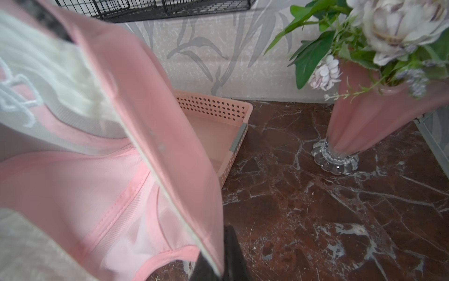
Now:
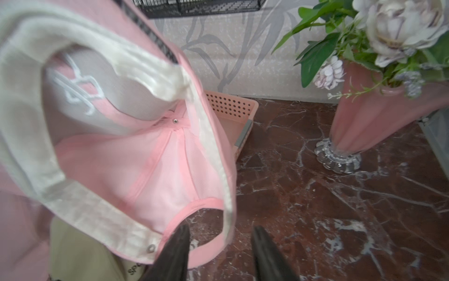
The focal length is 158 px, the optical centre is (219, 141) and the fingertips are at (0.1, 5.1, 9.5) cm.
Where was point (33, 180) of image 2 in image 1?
out of view
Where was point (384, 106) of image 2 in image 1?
[383, 106]
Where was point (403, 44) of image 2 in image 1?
[404, 40]
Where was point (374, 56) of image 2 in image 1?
[371, 54]
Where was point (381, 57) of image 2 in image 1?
[380, 55]
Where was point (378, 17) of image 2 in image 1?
[376, 12]
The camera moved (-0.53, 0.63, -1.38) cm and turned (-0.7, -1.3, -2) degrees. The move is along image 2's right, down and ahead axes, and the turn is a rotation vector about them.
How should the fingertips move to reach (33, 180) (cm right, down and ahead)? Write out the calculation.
In image 1: out of view, so can't triangulate
Depth ≈ 12.4 cm
Right of the camera ≈ -14.6 cm
Down from the camera ≈ 2.9 cm
Offset = (right, down, depth) − fingertips = (-14.6, 2.9, 12.4) − (0.1, 5.1, 9.5) = (-14.7, -2.2, 2.9) cm
Between the fingers? no
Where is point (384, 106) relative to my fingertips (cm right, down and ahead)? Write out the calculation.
In image 1: (383, 106)
Lens distortion: small
Without the rotation = (383, 106) rotated by (0.7, 1.3, 2) degrees = (392, 109)
Disparity in x = 392 − 384 = 8 px, too small to triangulate
Depth ≈ 21.2 cm
Right of the camera ≈ 22.3 cm
Down from the camera ≈ -4.4 cm
Offset = (right, down, depth) − fingertips = (22.3, -4.4, 21.2) − (0.1, 5.1, 9.5) = (22.2, -9.5, 11.7) cm
Between the fingers? no
